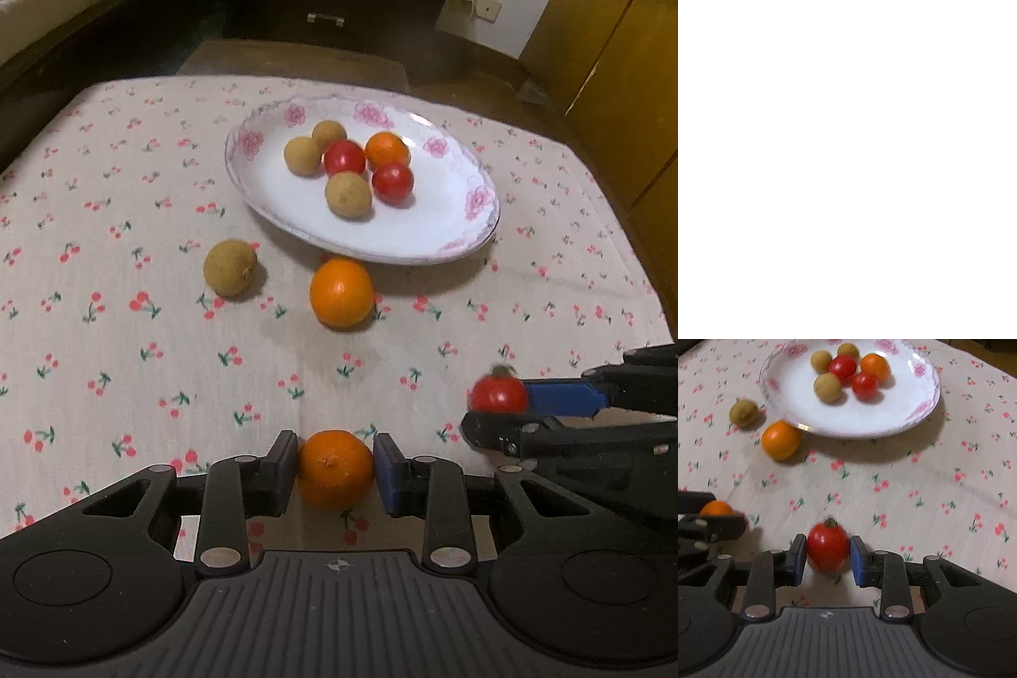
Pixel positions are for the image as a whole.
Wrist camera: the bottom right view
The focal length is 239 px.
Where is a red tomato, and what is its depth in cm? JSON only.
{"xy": [827, 547], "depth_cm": 13.5}
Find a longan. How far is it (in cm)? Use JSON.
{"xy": [743, 412], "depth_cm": 22.1}
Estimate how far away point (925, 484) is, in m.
0.200
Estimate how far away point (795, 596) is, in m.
0.169
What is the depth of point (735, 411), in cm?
22.1
